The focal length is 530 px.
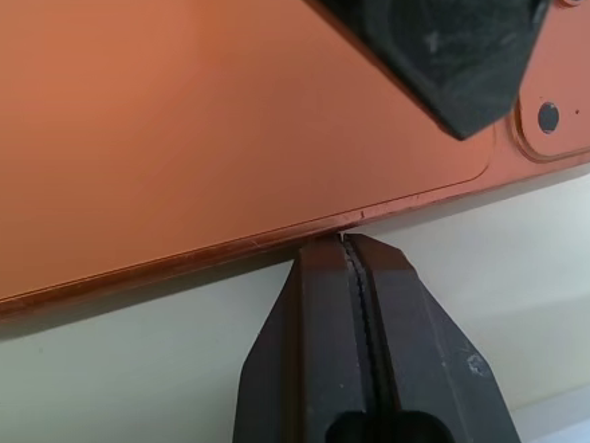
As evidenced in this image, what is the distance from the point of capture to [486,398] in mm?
61

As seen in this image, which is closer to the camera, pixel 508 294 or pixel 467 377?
pixel 467 377

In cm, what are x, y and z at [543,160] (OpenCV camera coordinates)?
(5.6, -1.4, 11.9)

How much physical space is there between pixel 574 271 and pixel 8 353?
124 mm

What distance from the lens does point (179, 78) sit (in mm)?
83

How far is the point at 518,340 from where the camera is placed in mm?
121

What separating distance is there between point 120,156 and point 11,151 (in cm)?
1.5

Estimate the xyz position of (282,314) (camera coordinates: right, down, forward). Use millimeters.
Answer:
(-2, 13, 71)

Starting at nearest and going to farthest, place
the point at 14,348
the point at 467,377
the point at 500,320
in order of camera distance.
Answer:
1. the point at 467,377
2. the point at 14,348
3. the point at 500,320

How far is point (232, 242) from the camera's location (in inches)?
3.38

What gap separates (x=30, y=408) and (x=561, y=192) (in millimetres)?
123

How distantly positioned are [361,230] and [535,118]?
1.88 inches

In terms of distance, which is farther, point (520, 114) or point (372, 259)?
point (520, 114)

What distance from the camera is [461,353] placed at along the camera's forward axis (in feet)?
0.21

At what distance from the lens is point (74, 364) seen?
3.53 inches

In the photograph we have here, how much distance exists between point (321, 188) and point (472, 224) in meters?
0.05

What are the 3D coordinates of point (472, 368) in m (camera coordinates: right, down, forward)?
(0.021, 0.018, 0.064)

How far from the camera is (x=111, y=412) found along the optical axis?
9.1 cm

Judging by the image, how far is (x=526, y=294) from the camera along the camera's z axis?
12.3cm

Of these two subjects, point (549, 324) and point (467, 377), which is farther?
point (549, 324)

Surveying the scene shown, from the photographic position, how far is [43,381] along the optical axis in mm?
88

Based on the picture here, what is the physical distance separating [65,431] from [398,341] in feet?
0.20

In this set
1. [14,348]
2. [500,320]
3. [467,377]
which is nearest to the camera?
[467,377]
